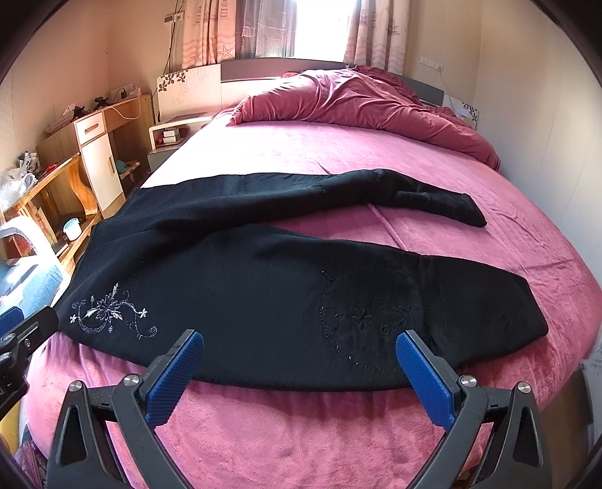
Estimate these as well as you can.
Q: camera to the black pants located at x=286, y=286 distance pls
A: Approximately 268 millimetres
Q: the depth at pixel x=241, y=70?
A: Approximately 1225 millimetres
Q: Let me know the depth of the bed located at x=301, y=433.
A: Approximately 166 millimetres
